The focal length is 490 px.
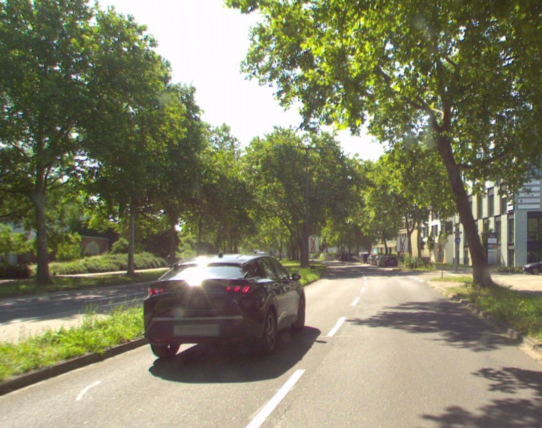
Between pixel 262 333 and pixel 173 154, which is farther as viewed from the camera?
pixel 173 154

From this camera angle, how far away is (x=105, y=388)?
6.67m

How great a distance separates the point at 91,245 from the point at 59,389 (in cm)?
6523

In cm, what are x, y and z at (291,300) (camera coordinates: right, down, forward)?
(47, 166, 962)

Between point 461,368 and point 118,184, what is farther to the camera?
point 118,184

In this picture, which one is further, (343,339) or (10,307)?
(10,307)

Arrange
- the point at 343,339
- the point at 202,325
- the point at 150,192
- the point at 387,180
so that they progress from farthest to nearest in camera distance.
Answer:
1. the point at 387,180
2. the point at 150,192
3. the point at 343,339
4. the point at 202,325

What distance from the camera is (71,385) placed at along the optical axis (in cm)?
710

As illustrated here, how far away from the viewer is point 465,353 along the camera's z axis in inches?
281

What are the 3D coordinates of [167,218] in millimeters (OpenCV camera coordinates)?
(-9737, 564, 54456)

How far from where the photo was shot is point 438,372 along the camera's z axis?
6.03 m

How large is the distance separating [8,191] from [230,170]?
2034cm

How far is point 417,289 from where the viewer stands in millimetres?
21822

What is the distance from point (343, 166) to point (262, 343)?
150 feet

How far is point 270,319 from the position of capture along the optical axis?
8.03m

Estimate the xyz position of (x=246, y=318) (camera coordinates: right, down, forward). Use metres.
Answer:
(-0.29, 1.44, 7.00)

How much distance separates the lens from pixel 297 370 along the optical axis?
6.71 meters

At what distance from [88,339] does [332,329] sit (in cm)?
451

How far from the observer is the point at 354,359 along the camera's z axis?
7.36 meters

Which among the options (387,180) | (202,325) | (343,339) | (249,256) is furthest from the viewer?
(387,180)

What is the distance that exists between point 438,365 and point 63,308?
16036 mm

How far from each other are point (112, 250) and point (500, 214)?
51358 mm

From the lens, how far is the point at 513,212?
51972 mm
